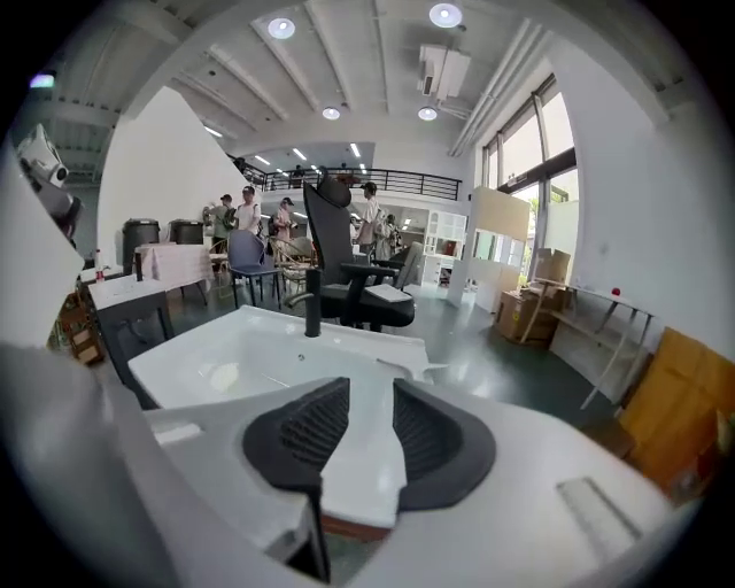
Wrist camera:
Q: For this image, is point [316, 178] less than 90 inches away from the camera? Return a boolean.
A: False
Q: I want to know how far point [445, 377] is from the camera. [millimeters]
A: 1102 millimeters
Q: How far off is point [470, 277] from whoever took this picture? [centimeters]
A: 251.6 centimeters
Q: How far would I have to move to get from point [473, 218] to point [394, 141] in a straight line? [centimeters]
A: 481.1 centimeters
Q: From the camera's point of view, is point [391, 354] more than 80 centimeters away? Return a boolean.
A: False
